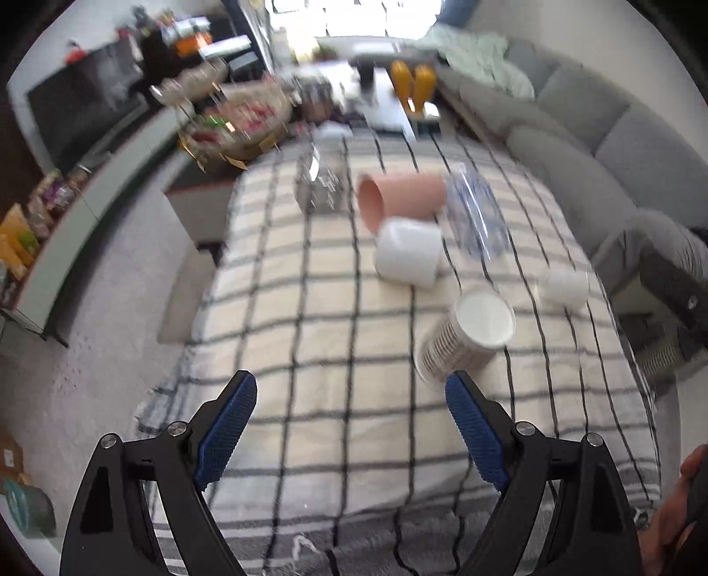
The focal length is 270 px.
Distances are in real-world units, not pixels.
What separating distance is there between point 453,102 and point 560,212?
65.19 inches

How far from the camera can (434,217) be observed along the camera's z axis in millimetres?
362

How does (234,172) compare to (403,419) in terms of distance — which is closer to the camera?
(403,419)

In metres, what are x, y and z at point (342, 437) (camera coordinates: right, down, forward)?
(-0.007, 0.122, 0.221)

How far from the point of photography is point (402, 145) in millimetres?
468

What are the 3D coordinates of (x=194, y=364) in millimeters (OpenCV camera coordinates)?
(-163, 67, 245)

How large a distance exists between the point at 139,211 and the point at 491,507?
1870mm

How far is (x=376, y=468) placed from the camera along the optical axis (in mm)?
207

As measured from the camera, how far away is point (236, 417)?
0.09 meters

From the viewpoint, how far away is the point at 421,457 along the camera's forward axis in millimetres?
211

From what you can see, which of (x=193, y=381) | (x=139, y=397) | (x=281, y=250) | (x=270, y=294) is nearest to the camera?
(x=193, y=381)

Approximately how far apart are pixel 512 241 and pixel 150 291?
120.2cm

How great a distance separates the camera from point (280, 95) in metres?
0.59

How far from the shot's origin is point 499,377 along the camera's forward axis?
0.25 meters

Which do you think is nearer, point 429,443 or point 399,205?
point 429,443

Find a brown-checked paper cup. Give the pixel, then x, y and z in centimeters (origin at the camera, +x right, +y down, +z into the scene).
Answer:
[465, 339], at (8.0, 2.7, 17.8)

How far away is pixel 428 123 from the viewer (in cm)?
120.2

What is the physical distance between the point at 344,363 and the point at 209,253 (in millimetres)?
955
